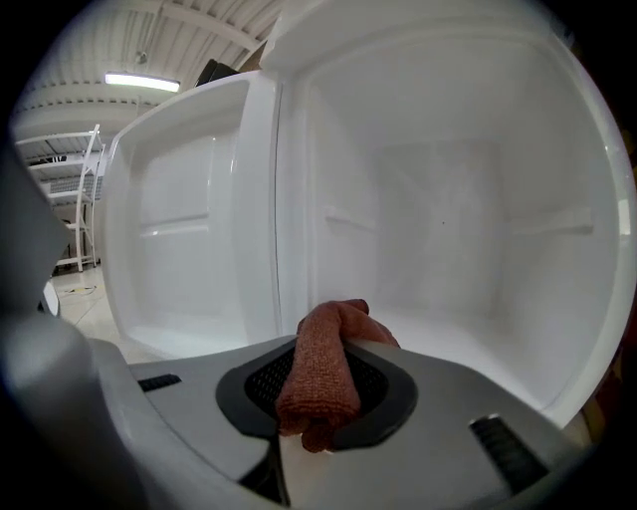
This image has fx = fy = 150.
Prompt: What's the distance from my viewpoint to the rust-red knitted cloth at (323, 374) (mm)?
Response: 56

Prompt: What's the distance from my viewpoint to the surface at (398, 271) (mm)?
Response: 222

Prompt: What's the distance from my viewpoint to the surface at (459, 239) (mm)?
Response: 169

